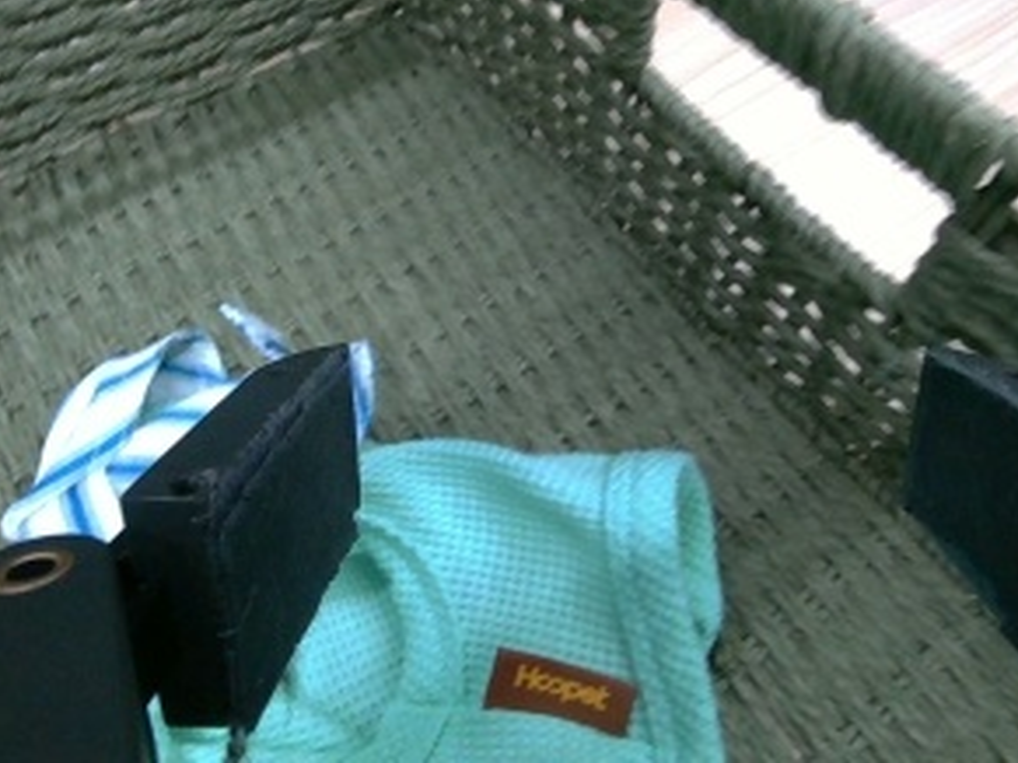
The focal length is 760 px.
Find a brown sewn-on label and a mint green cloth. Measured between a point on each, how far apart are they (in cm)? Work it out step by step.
Brown sewn-on label: at (536, 684), depth ≈ 16.3 cm
Mint green cloth: at (533, 554), depth ≈ 17.1 cm
Difference in the image plane ≈ 2.6 cm
Depth difference = 17.1 - 16.3 = 0.8 cm
Distance = √(difference in the image plane² + depth difference²) = √(2.6² + 0.8²) = 2.7 cm
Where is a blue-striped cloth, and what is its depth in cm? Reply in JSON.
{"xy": [141, 400], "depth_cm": 18.9}
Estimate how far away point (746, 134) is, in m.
0.280
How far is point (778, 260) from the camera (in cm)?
18.4
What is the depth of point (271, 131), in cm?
27.6
